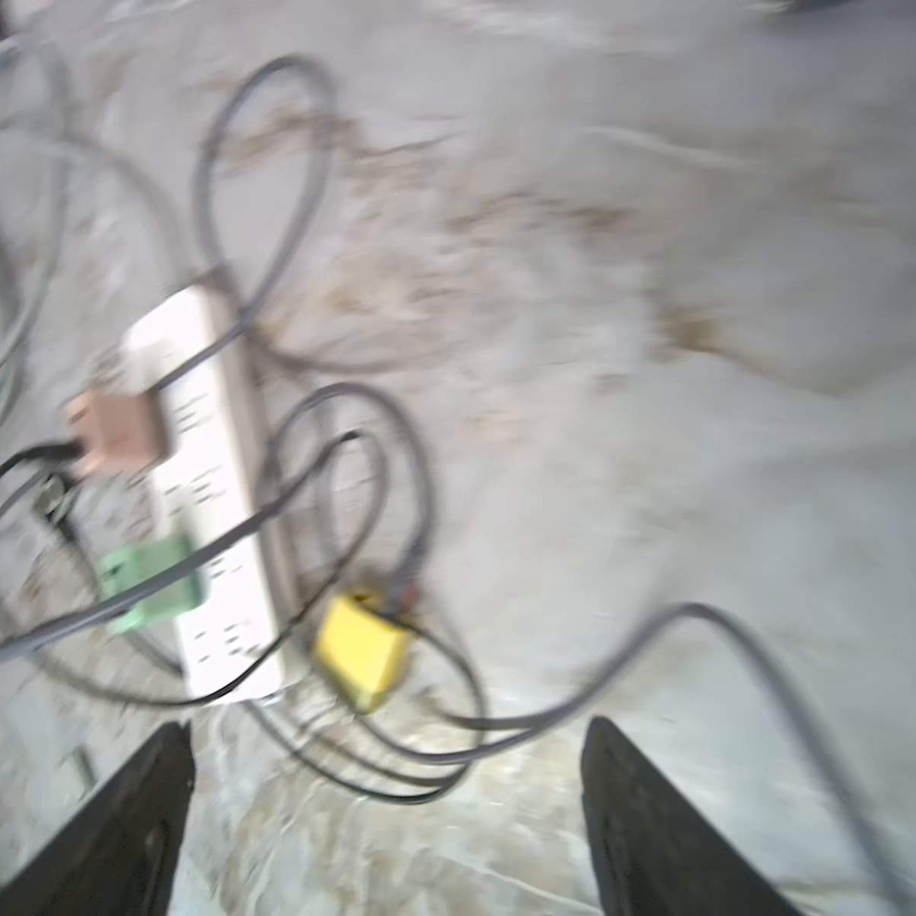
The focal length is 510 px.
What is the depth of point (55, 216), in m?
0.427
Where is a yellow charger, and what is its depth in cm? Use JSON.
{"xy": [362, 643], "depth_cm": 25.2}
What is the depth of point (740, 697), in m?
0.203
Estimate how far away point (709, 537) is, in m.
0.208
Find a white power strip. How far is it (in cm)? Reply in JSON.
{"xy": [200, 485], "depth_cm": 30.7}
